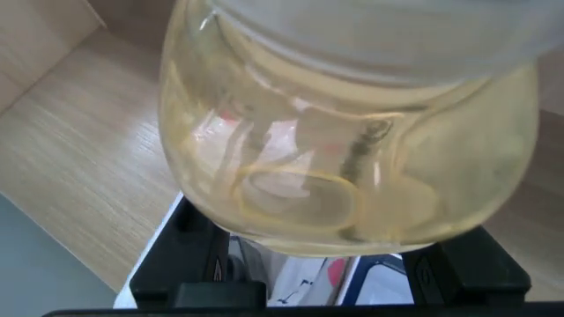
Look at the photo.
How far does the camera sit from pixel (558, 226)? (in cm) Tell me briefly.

Pixel (558, 226) lies at roughly 33.3cm from the camera.

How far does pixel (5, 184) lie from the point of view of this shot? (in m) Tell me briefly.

The camera is separated from pixel (5, 184) by 0.424m.

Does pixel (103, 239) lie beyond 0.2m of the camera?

yes

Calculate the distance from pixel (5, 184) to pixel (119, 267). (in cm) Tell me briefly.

The real-world distance between pixel (5, 184) and pixel (119, 267) is approximately 24.6cm.

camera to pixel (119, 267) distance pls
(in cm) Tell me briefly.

Pixel (119, 267) appears at a camera distance of 34.7cm.

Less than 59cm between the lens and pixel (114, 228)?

yes

